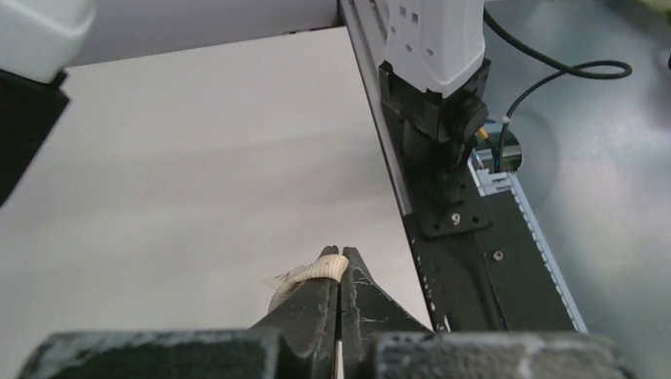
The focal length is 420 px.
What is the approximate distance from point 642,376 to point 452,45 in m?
0.315

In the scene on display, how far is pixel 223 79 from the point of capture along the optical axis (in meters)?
0.556

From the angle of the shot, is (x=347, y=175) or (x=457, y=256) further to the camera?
(x=347, y=175)

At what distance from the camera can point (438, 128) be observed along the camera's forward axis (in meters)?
0.352

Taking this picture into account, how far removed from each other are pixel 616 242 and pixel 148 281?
0.460m

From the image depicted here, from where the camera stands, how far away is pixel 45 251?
431 mm

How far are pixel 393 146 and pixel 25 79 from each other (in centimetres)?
39.0

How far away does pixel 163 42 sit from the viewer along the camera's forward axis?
642 millimetres

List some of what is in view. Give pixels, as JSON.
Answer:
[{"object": "cream ribbon", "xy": [303, 277]}]

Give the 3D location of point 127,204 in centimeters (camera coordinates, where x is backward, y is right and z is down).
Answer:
(-45.8, -22.5, 1.6)

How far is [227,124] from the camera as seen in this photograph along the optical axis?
514mm

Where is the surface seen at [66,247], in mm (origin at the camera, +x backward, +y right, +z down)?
(-433, -276, 59)

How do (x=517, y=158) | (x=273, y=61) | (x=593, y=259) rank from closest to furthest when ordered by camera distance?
(x=593, y=259) → (x=517, y=158) → (x=273, y=61)

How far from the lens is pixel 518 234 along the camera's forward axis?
0.411 metres

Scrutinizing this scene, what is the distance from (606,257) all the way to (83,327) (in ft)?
1.637

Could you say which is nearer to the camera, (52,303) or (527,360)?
(527,360)

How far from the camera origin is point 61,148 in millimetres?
504

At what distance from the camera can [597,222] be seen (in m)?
0.417
